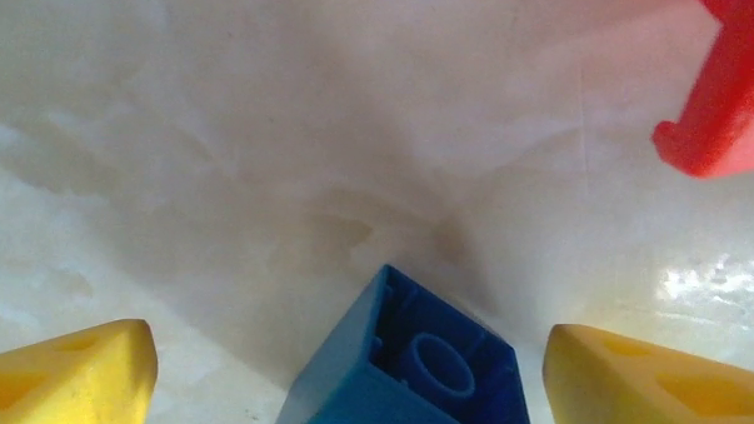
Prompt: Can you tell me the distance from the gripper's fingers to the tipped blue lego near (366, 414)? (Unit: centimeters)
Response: 2.3 centimeters.

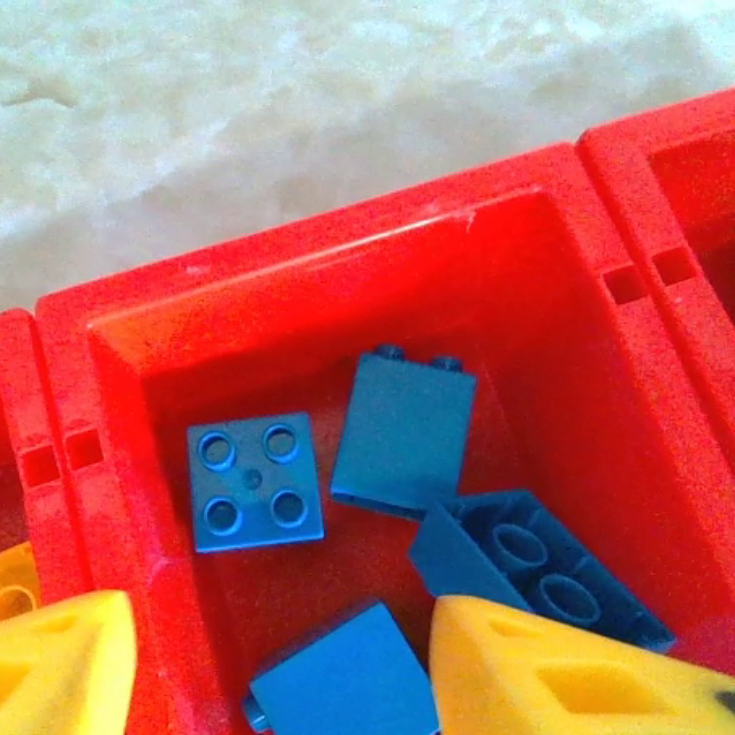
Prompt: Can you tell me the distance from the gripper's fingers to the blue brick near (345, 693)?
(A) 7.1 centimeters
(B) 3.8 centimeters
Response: (A)

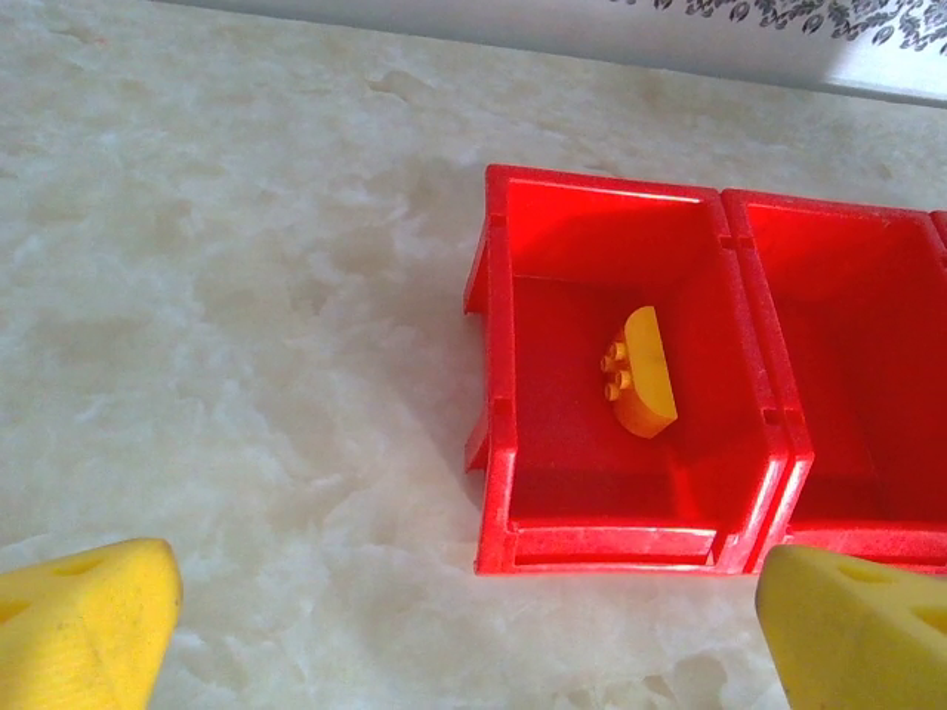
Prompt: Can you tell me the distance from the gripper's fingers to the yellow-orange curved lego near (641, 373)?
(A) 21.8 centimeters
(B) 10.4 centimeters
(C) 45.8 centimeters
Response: (A)

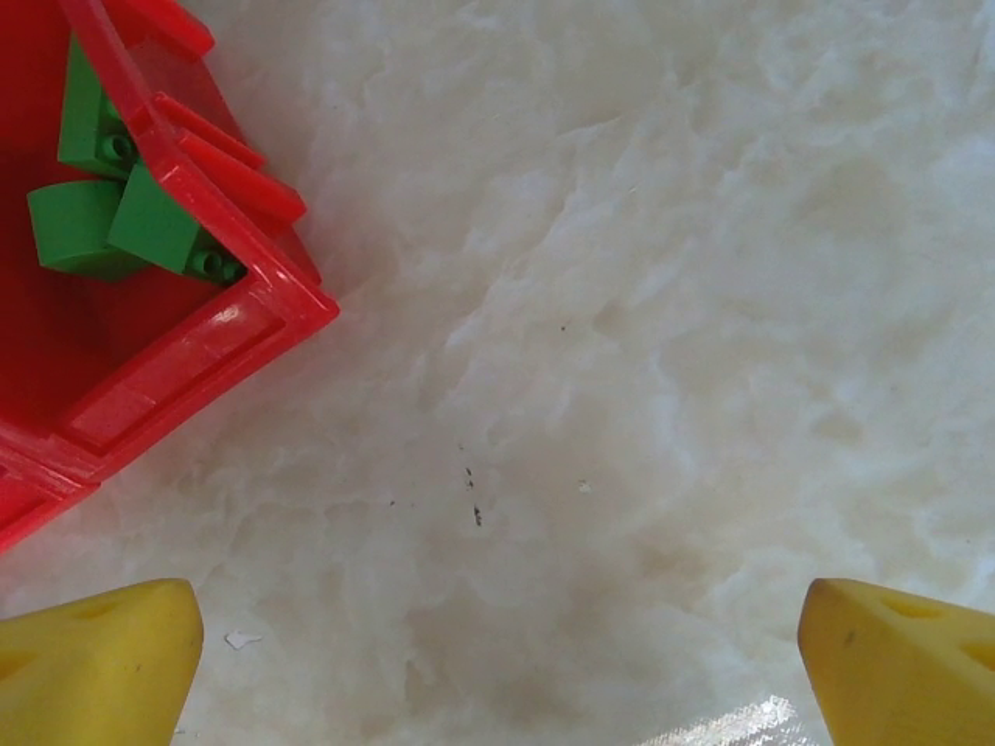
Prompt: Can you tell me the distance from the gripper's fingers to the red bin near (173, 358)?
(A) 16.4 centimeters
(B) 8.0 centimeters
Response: (A)

